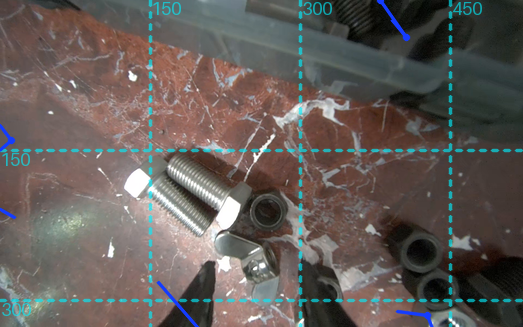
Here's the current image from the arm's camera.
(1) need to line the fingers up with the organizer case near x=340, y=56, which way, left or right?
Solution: right
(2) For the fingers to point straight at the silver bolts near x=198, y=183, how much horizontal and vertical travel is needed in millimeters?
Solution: left by 30, up by 32
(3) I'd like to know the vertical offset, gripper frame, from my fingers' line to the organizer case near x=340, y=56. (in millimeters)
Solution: up by 90
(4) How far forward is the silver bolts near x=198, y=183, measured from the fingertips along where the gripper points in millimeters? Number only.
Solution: 26
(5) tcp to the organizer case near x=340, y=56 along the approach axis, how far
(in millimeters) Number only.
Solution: 6
